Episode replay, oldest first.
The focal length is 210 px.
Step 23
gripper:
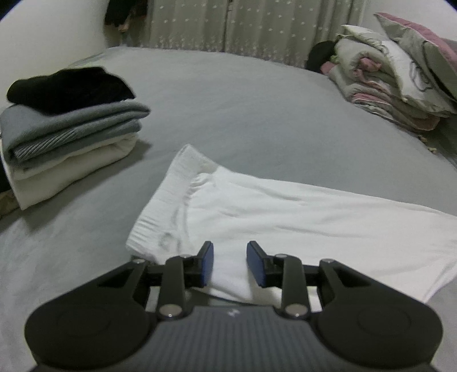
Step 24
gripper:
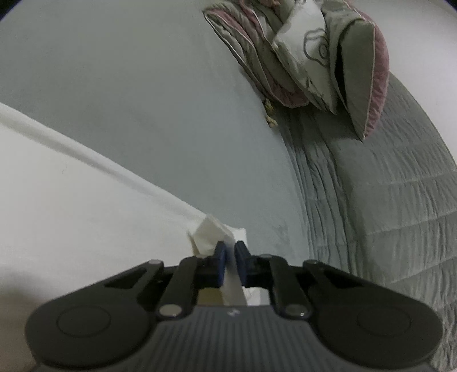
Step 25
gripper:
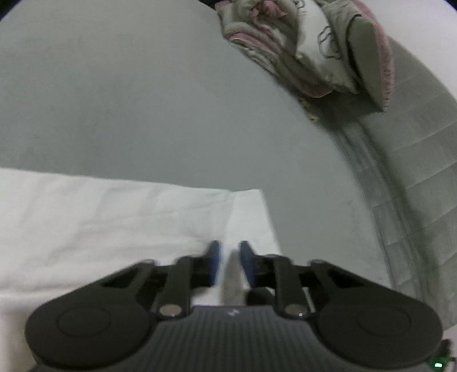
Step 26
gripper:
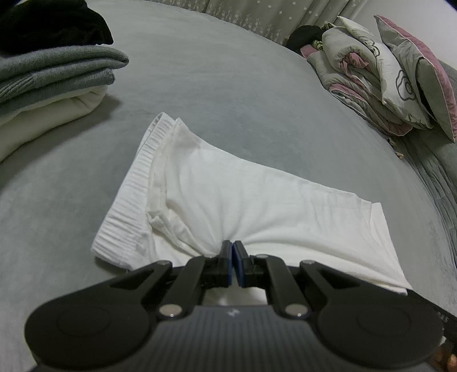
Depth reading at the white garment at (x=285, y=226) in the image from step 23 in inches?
about 8 inches
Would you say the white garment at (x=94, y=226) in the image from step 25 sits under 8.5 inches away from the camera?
yep
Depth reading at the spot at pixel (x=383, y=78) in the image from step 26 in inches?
about 22 inches
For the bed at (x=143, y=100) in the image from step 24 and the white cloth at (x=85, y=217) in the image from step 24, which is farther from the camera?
the bed
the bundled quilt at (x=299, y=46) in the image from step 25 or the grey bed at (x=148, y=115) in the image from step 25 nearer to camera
the grey bed
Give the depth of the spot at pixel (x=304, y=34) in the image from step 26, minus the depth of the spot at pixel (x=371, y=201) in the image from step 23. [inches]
39 inches
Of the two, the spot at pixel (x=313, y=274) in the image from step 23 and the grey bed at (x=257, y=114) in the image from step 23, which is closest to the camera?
the spot at pixel (x=313, y=274) in the image from step 23
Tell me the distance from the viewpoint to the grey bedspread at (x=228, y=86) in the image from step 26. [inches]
about 13 inches
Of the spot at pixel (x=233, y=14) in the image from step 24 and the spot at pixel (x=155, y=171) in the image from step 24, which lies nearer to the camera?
the spot at pixel (x=155, y=171) in the image from step 24
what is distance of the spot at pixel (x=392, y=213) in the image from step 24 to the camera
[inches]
about 19 inches
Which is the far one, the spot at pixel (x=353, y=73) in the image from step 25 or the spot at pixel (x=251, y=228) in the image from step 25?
the spot at pixel (x=353, y=73) in the image from step 25
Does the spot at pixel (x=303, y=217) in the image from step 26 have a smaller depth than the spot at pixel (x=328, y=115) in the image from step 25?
yep
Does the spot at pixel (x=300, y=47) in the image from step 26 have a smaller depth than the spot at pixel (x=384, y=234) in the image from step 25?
nope
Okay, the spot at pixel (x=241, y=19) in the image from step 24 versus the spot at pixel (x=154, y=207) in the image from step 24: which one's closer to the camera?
the spot at pixel (x=154, y=207) in the image from step 24
